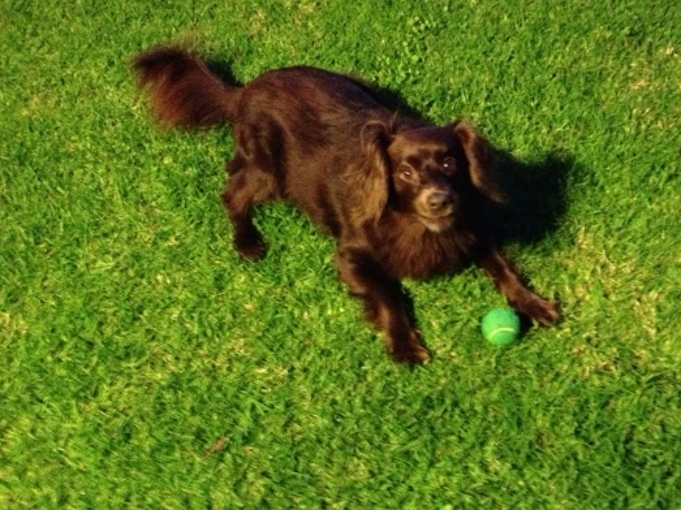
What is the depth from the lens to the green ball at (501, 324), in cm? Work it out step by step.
Opposite edges: (480, 327), (521, 327)
Real size parallel to the image plane ~ 15.2 cm
Apparent size = 521 - 480 = 41 px
Focal length ~ 770 px
Depth = focal length * real size / apparent size = 770 * 15.2 / 41 = 285.5 cm
